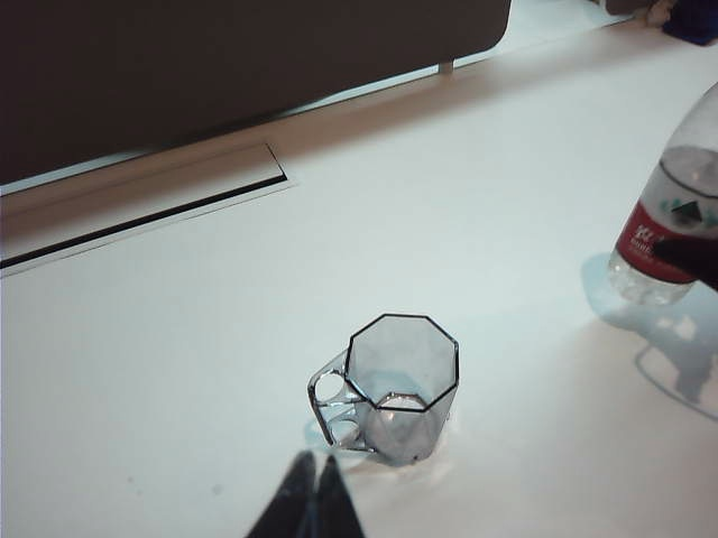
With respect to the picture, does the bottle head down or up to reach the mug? down
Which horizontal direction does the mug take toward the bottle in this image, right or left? right
